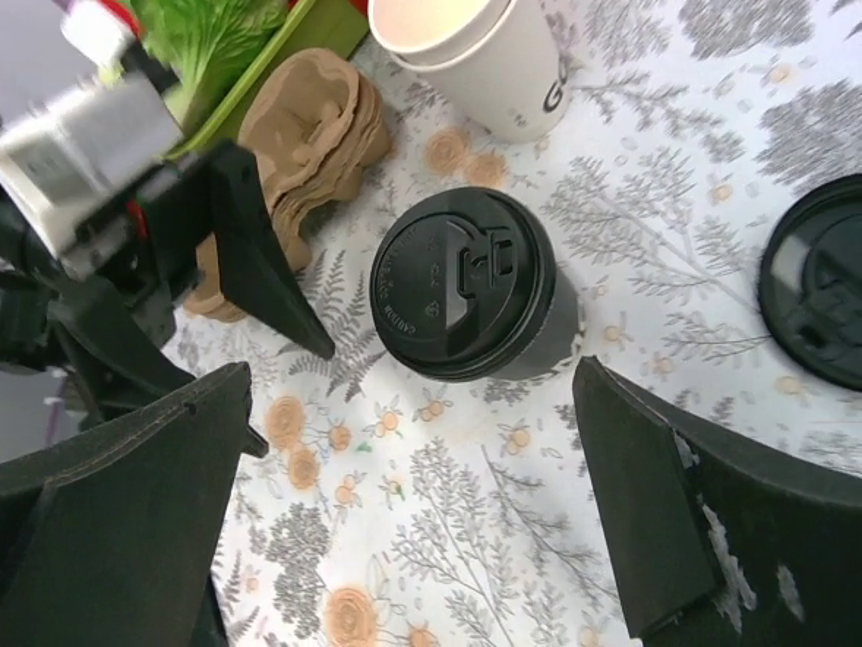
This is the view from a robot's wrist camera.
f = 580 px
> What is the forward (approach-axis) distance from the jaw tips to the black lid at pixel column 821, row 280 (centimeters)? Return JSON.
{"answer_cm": 8.7}
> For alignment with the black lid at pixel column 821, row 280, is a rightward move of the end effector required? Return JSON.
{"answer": true}
